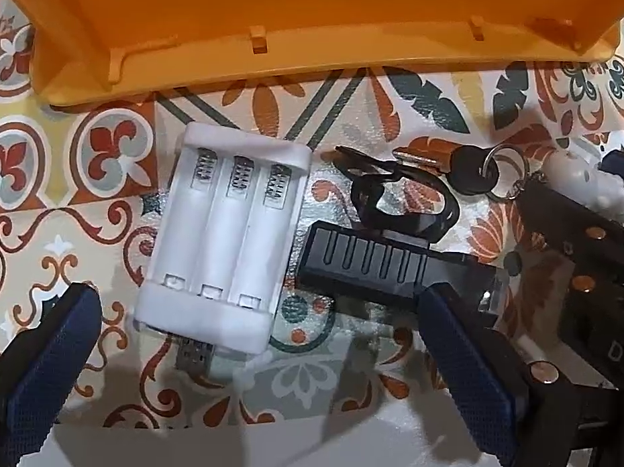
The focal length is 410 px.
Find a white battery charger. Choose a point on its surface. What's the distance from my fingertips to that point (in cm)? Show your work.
Where the fingertips would meet: pixel (259, 281), depth ≈ 13.1 cm
White battery charger: pixel (225, 241), depth ≈ 14.7 cm
Forward = object depth − fingertip depth = 14.7 − 13.1 = 1.6 cm
Right of the fingertips ≈ -1.2 cm
Down from the fingertips ≈ -1.1 cm
Straight-line distance = √(forward² + right² + down²) = √(1.6² + (-1.2)² + (-1.1)²) = 2.3 cm
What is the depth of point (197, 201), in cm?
15.0
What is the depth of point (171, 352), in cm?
14.3
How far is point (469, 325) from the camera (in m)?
0.086
